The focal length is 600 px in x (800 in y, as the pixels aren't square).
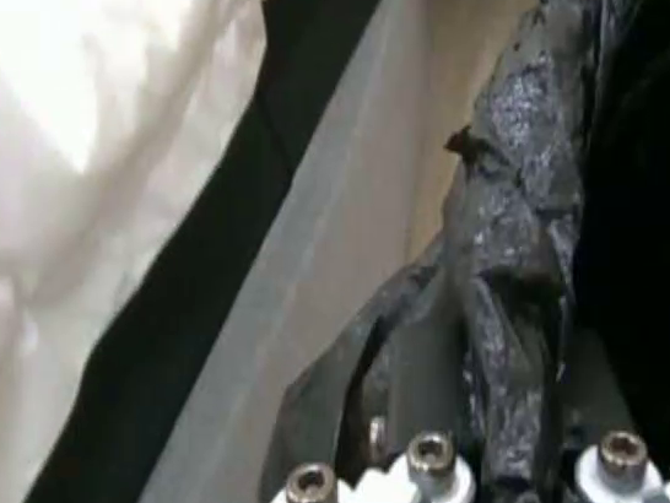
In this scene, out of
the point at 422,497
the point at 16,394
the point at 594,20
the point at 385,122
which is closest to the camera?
the point at 422,497

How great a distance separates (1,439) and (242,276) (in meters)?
0.227

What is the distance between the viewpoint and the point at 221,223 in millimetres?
467

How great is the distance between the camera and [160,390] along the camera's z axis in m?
0.408

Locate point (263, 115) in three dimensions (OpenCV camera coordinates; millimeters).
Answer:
(-56, -83, 519)

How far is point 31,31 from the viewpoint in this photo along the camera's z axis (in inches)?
10.94

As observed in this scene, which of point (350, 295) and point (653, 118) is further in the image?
point (350, 295)

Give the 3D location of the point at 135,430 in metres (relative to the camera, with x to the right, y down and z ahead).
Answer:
(-0.121, 0.084, 0.390)

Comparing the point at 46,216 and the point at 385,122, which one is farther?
the point at 385,122

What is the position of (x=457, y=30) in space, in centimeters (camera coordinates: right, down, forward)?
(20.8, -27.9, 101.4)

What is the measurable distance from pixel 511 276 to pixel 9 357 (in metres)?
0.254

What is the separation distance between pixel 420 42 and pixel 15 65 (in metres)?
0.689

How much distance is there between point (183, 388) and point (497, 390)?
1.197ft

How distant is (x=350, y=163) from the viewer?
585mm

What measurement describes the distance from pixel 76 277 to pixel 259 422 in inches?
6.63

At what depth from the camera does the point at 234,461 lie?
42.4 centimetres

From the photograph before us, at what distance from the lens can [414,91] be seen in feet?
2.663

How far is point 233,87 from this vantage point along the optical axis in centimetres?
39.9

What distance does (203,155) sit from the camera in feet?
1.252

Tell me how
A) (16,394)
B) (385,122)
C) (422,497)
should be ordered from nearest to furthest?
(422,497) < (16,394) < (385,122)

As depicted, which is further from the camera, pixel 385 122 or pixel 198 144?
pixel 385 122

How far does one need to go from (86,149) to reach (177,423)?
0.171m

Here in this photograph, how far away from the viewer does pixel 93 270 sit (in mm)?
327
